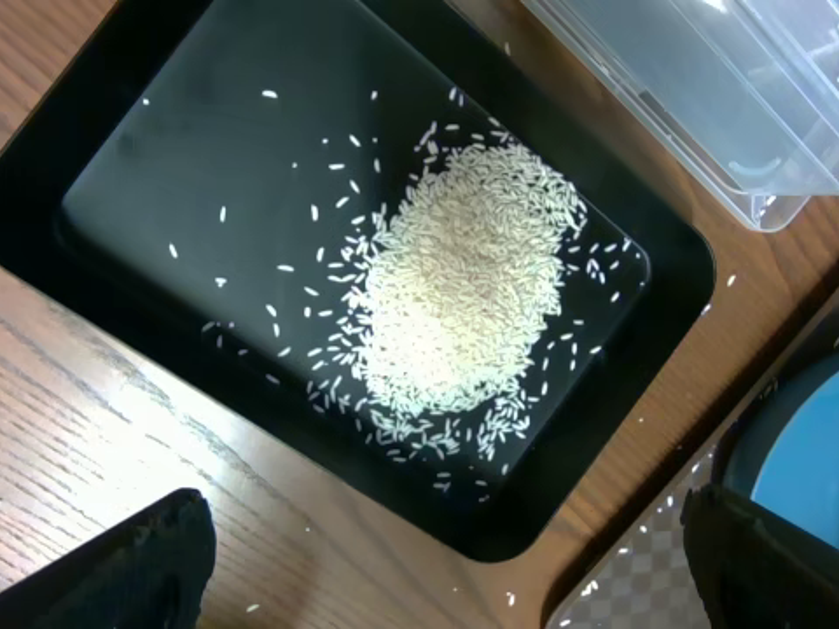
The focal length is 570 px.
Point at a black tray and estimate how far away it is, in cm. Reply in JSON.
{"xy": [154, 140], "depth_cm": 24.6}
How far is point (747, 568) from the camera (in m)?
0.075
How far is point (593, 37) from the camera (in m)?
0.278
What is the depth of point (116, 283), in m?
0.250
